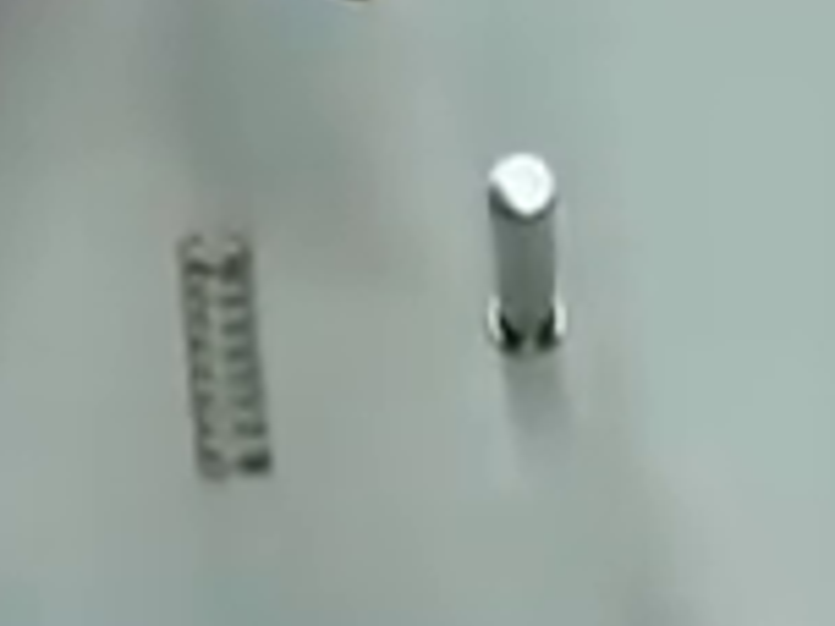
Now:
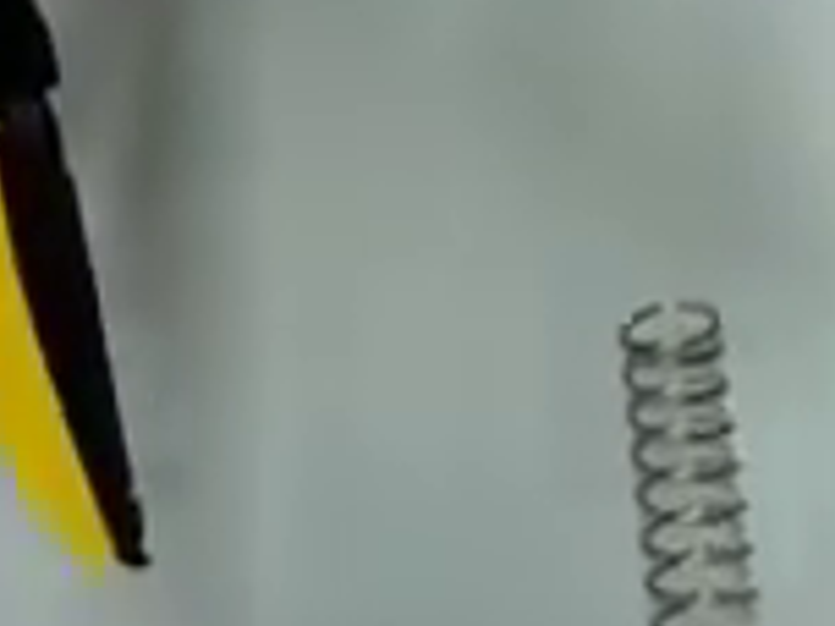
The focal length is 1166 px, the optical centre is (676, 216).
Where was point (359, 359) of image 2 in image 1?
[26, 287]
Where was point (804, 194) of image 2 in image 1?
[322, 156]
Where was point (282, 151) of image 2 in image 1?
out of view
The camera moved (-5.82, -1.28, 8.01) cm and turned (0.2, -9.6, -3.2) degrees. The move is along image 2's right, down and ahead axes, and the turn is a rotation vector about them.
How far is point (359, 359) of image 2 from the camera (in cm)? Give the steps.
Same point in image 1: (26, 287)
Lens distortion: too large to triangulate
Depth ≈ 17.9 cm
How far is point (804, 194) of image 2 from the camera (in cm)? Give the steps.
Same point in image 1: (322, 156)
Lens distortion: too large to triangulate
Depth ≈ 19.3 cm
